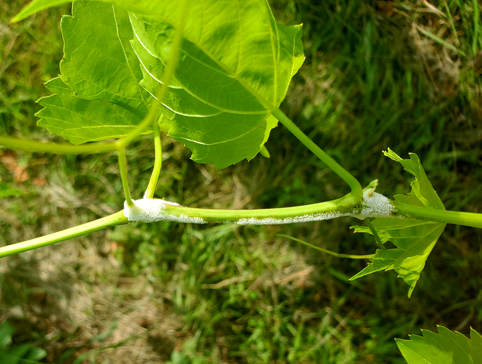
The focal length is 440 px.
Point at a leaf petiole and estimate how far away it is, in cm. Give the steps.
Pixel: (320, 154)
Edges: (272, 109), (362, 193)
Apparent size = √((362 − 272)² + (193 − 109)²) = 123 px
Actual size ≈ 4.6 cm
Depth = focal length × actual size / apparent size = 440 × 4.6 / 123 = 16.5 cm
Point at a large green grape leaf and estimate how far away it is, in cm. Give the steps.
Pixel: (407, 229)
Edges: (408, 296), (417, 157)
Apparent size = √((417 − 408)² + (296 − 157)²) = 139 px
Actual size ≈ 5.9 cm
Depth = focal length × actual size / apparent size = 440 × 5.9 / 139 = 18.7 cm
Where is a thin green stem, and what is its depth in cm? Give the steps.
Pixel: (326, 251)
Edges: (276, 235), (372, 256)
Apparent size = √((372 − 276)² + (256 − 235)²) = 98 px
Actual size ≈ 4.3 cm
Depth = focal length × actual size / apparent size = 440 × 4.3 / 98 = 19.3 cm
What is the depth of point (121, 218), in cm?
17.7
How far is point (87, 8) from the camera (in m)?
0.169
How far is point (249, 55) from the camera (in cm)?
16.3
